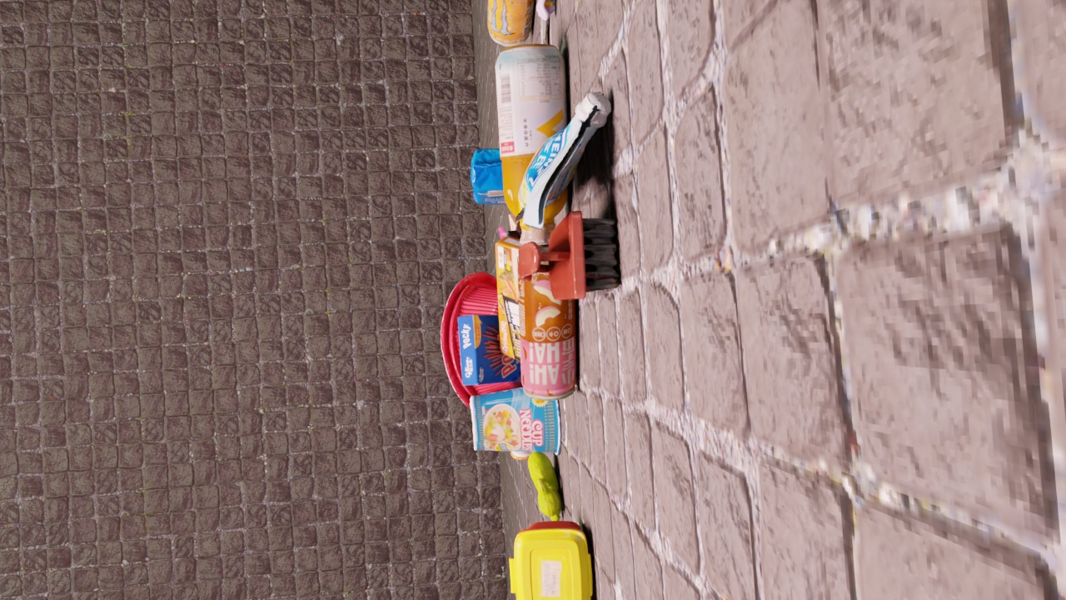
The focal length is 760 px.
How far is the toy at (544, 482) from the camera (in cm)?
99.3
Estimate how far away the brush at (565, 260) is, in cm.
61.1
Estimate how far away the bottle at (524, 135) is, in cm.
75.0
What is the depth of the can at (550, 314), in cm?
76.8
